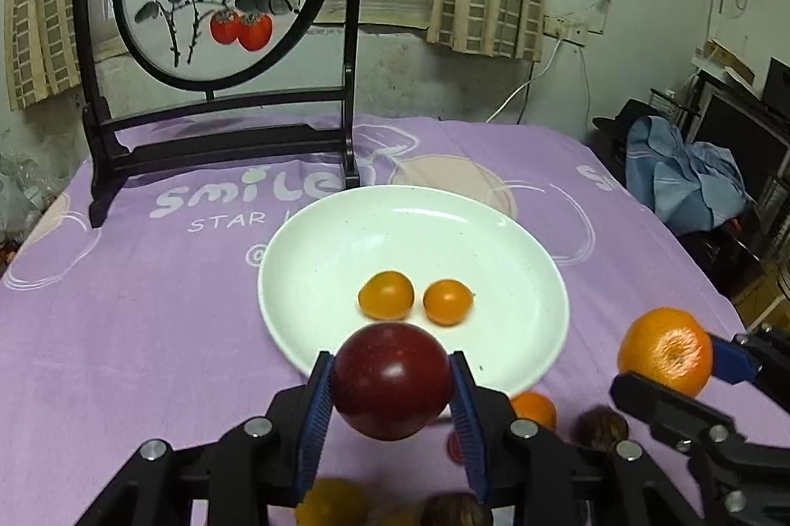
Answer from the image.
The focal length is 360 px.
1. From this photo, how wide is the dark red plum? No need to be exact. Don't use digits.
Four centimetres.
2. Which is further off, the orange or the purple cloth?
The purple cloth.
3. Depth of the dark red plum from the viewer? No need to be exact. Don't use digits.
Nine centimetres.
